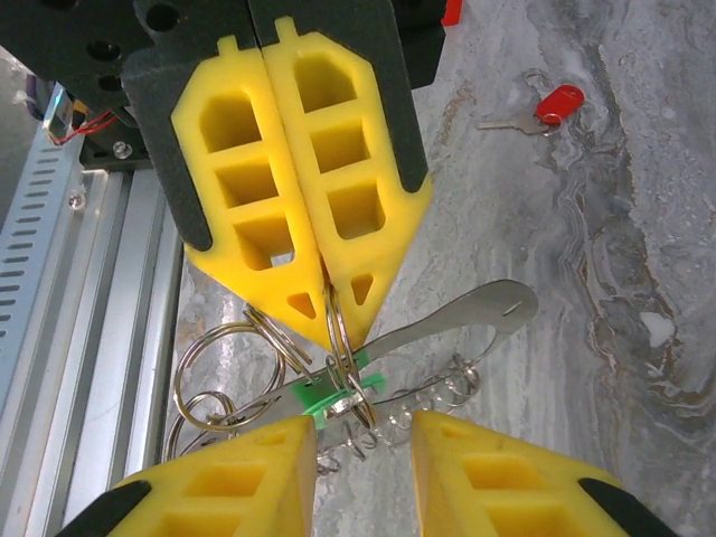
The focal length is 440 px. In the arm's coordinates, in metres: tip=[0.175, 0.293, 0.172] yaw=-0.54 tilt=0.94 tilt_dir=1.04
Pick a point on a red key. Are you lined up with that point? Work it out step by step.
Red key: pixel (565, 100)
Going straight down, the gripper lands at: (368, 475)
Offset right in the picture ~ 0.158 m
Offset up in the picture ~ 0.258 m
Picture right, in the arm's axes = (cos(yaw), sin(yaw)) = (cos(-0.54), sin(-0.54)) = (0.858, -0.514)
Picture up, in the arm's axes = (-sin(yaw), cos(yaw)) = (0.514, 0.858)
Move = offset right * picture right + offset up * picture up = 0.158 * (0.858, -0.514) + 0.258 * (0.514, 0.858) = (0.268, 0.140) m
Target = tip + move = (0.175, 0.293) + (0.268, 0.140) = (0.443, 0.433) m
Distance to move = sqrt(0.268**2 + 0.140**2) = 0.302 m
Lined up (within 0.02 m)? 0.302 >= 0.02, so no
